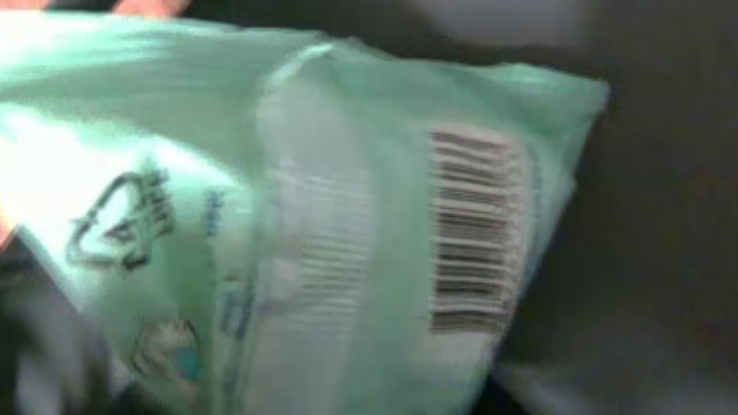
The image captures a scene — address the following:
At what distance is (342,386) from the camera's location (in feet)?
0.229

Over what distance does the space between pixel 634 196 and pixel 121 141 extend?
7.9cm

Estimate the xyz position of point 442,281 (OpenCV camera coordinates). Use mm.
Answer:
(8, 8, 75)

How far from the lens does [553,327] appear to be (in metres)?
0.111

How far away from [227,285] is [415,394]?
25 millimetres

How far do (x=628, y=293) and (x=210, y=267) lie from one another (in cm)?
7.2

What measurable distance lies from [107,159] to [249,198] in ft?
0.057

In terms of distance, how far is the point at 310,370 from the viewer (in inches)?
2.69

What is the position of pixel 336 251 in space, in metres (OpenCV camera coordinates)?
(-0.004, 0.005, 0.067)

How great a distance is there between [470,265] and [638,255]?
0.043 meters

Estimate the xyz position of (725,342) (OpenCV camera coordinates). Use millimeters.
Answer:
(55, 21, 107)

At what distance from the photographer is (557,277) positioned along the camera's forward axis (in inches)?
4.31

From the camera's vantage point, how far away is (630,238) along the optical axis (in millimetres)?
107

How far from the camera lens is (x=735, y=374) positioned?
108 mm

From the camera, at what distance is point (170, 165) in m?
0.066

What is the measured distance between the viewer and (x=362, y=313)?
0.070 meters

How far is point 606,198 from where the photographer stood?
0.106 metres

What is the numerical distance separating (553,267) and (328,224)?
5.6cm
